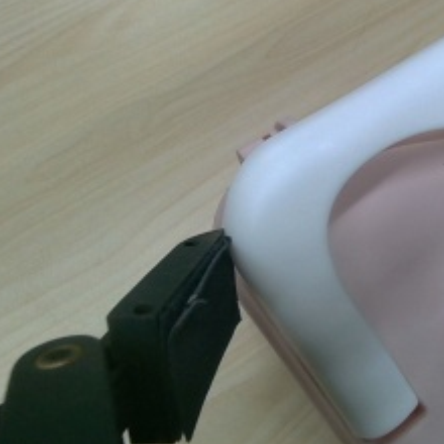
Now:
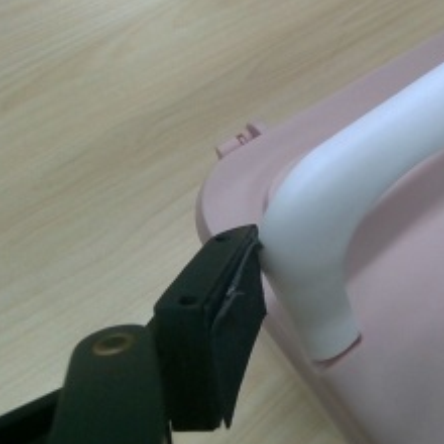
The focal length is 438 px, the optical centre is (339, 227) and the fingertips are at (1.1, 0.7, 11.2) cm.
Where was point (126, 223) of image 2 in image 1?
[129, 221]
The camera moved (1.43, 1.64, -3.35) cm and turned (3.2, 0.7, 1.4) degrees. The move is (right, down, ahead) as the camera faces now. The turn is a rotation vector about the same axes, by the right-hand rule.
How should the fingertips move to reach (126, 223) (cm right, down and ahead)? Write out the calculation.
In image 1: (129, 221)
Lens distortion: small
Without the rotation = (129, 221) rotated by (-3.2, -0.7, -1.4) degrees = (122, 251)
Shift in y = 251 − 223 = 28 px
Pixels from centre = 251 − 227 = 24 px
Depth = (focal length × move down − pixels from centre × move ahead) ÷ shift = (438 × 1.64 − 24 × (-3.35)) ÷ 28 = (718.32 − (-80.4)) ÷ 28 = 798.72 ÷ 28 = 28.5 cm
Right of the camera = (x − centre x) × depth ÷ focal length = (126 − 339) × 28.5 ÷ 438 = -13.9 cm
Down from the camera = (y − centre y) × depth ÷ focal length = (223 − 227) × 28.5 ÷ 438 = -0.3 cm
Offset = (right, down, depth) − fingertips = (-13.9, -0.3, 28.5) − (1.1, 0.7, 11.2) = (-15.0, -1.0, 17.3) cm
Would closing now pinch that exact spot? no
